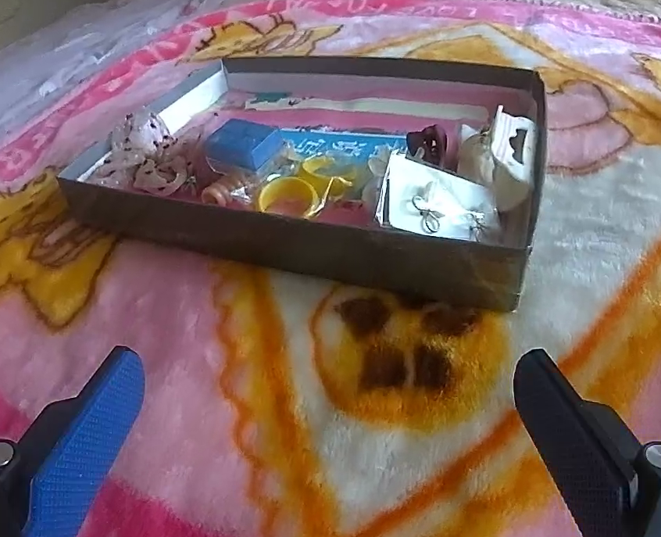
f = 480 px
Of point (212, 1) and point (384, 303), which lies nearer to the camera? Return JSON.
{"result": "point (384, 303)"}
Straight-line distance, point (459, 366) to point (294, 36)? Give it in centimeters. Round it. Return JSON.
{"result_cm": 53}
What's the distance from my viewpoint to point (284, 384)? Give it in centimeters. Round it. Return JSON.
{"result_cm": 21}
Compared with point (304, 171), is point (459, 366) closer to the camera? Return JSON.
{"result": true}
Depth to point (269, 513), please. Give it in centimeters. Round it. Return JSON.
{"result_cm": 17}
What's the as-the-crow-flies distance from point (284, 384) to point (304, 171)? Give it in centimeters. Round it. Return JSON.
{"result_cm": 14}
